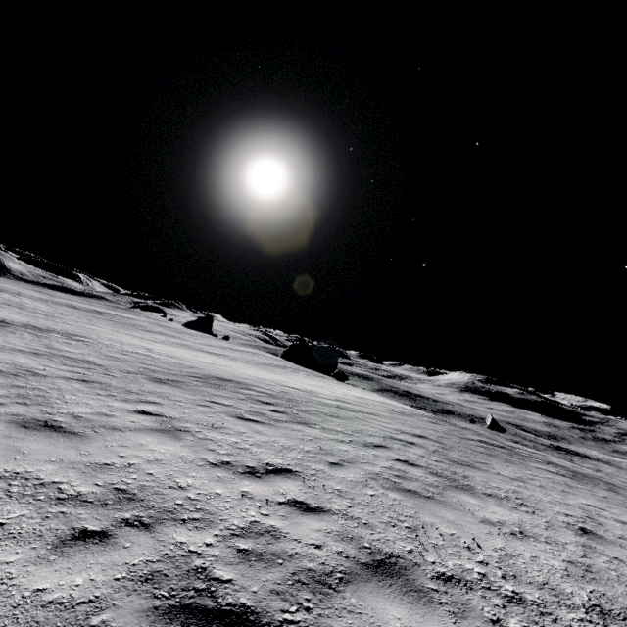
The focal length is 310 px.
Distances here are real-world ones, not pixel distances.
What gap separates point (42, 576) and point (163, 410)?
495 cm

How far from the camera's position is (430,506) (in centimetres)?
498

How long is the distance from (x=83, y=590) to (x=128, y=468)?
195 cm

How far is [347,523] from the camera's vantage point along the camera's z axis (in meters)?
3.84

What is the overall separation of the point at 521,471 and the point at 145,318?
7872 centimetres

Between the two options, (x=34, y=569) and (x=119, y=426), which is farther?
(x=119, y=426)

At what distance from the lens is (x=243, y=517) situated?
3.43 m

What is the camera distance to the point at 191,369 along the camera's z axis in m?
15.0

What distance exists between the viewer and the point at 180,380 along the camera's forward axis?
1143 cm

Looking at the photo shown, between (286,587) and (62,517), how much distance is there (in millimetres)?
2053

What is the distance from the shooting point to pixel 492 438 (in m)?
19.9

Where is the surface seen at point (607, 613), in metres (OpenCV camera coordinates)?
(3.08, 3.15, 3.29)

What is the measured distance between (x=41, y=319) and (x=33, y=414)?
26.0m

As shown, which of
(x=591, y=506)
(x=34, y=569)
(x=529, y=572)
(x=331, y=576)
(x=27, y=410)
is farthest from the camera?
(x=591, y=506)

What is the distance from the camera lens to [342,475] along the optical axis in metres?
5.40

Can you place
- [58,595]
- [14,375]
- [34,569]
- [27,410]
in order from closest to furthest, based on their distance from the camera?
1. [58,595]
2. [34,569]
3. [27,410]
4. [14,375]

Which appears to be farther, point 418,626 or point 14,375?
point 14,375

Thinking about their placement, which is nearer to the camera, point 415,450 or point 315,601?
point 315,601

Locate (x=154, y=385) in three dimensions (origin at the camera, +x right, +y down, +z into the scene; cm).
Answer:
(-482, 218, 950)

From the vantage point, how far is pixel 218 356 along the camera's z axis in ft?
102

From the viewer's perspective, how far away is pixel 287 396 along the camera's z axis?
44.3 feet

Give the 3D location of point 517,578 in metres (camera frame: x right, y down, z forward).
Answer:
(2.31, 2.99, 3.54)

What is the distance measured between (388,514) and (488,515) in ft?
7.18
